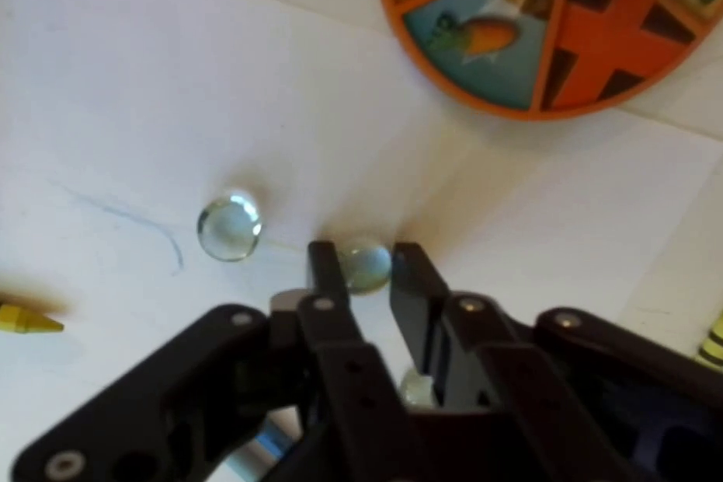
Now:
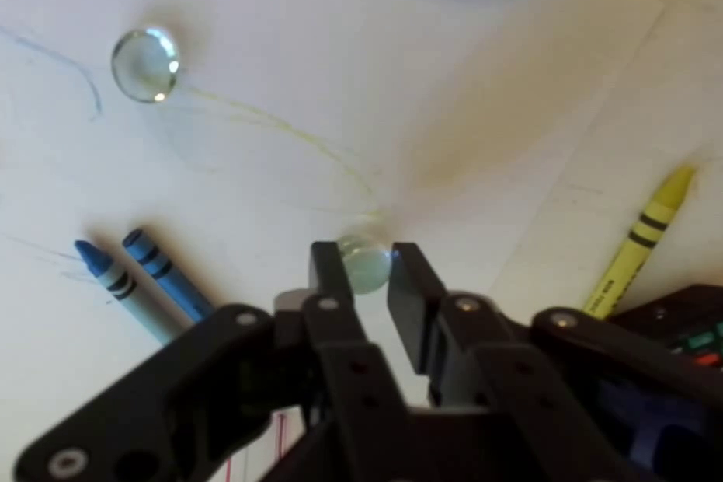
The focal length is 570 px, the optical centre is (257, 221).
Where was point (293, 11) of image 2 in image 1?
[369, 169]
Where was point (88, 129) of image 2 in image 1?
[170, 282]
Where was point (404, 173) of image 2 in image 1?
hidden
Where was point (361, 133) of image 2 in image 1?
hidden
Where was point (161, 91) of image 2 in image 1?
[245, 251]
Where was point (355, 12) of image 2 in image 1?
[428, 167]
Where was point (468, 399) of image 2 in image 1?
on the gripper
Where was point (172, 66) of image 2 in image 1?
[256, 229]
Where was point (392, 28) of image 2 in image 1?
[464, 179]
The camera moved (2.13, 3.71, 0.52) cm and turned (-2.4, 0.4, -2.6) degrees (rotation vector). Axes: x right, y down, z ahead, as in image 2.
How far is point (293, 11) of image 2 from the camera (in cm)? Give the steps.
Match in image 1: (369, 169)
Lens distortion: small
Without the rotation = (369, 169) rotated by (2.4, -0.4, 2.6) degrees = (368, 150)
Shift in y = 150 − 11 = 139 px
Pixels from centre = 150 − 221 = -71 px
Depth = (focal length × move down − pixels from centre × move ahead) / shift = (570 × 3.71 − (-71) × 0.52) / 139 = (2114.7 − (-36.92)) / 139 = 2151.62 / 139 = 15.5 cm
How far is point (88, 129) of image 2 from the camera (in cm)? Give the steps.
Match in image 1: (170, 282)
Lens distortion: small
Without the rotation = (170, 282) rotated by (2.4, -0.4, 2.6) degrees = (164, 254)
Shift in y = 254 − 129 = 125 px
Pixels from centre = 254 − 221 = 33 px
Depth = (focal length × move down − pixels from centre × move ahead) / shift = (570 × 3.71 − 33 × 0.52) / 125 = (2114.7 − 17.16) / 125 = 2097.54 / 125 = 16.8 cm
